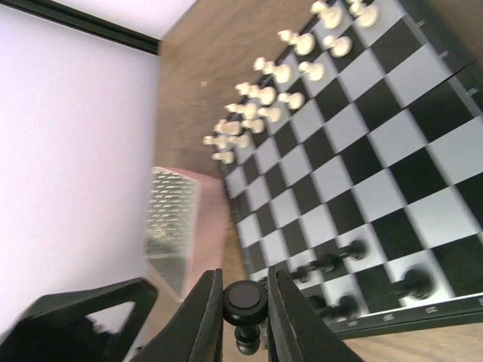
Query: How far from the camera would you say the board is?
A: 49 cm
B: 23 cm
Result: B
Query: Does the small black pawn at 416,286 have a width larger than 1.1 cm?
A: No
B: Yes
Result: B
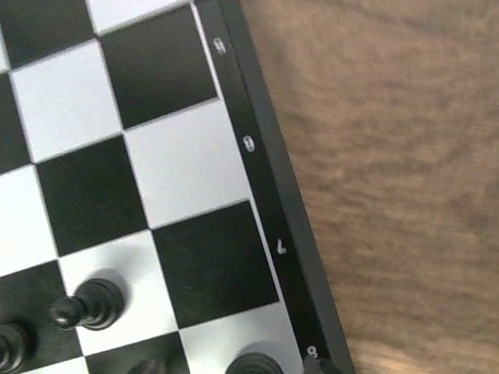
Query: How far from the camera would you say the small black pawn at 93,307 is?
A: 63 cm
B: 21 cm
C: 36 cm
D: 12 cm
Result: D
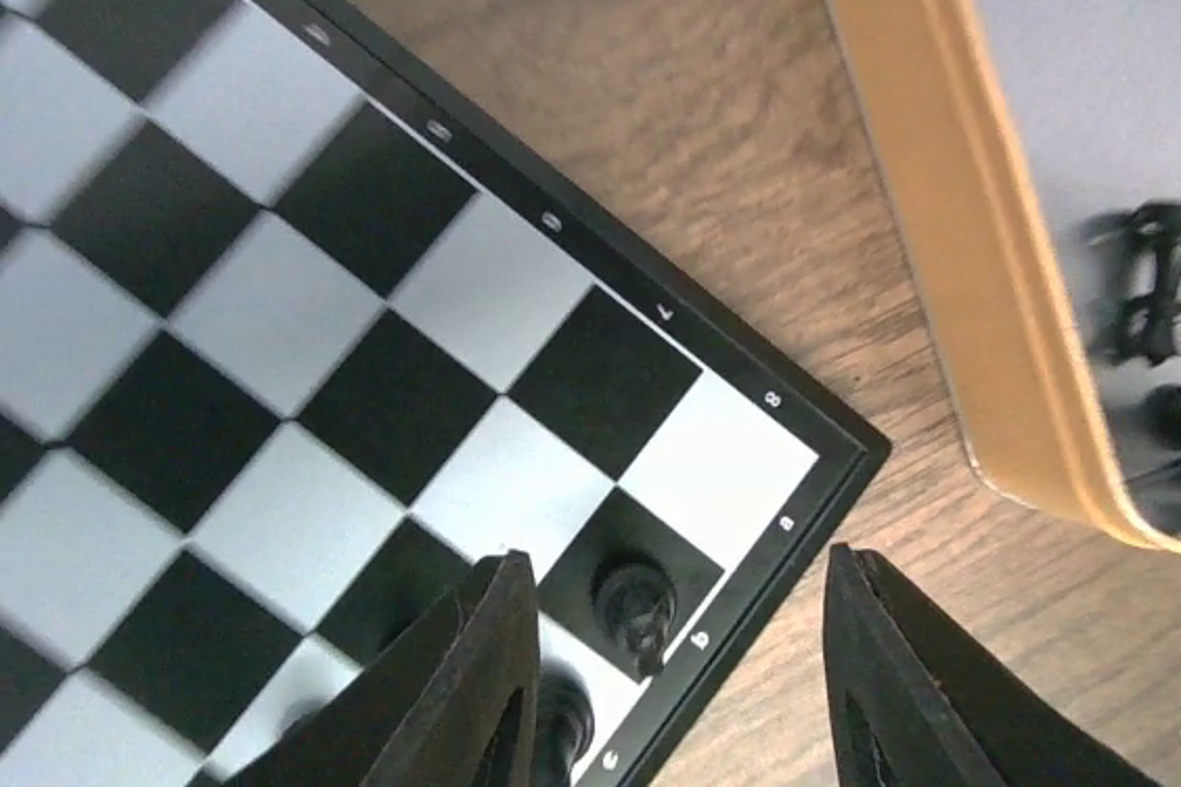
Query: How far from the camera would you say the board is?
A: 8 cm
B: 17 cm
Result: B
